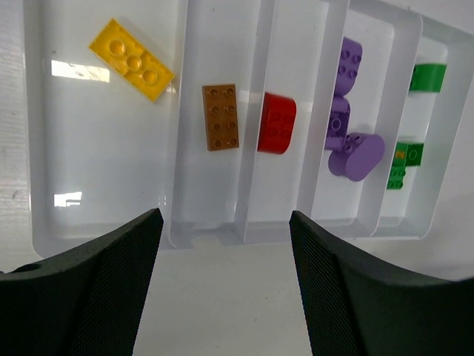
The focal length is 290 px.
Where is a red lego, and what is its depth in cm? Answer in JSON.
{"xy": [278, 113], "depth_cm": 29.5}
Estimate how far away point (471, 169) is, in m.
0.469
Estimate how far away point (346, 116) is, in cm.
32.3
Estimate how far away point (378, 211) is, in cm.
36.4
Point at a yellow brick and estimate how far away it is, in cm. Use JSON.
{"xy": [115, 46], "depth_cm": 23.2}
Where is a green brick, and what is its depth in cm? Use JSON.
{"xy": [428, 74], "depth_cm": 33.4}
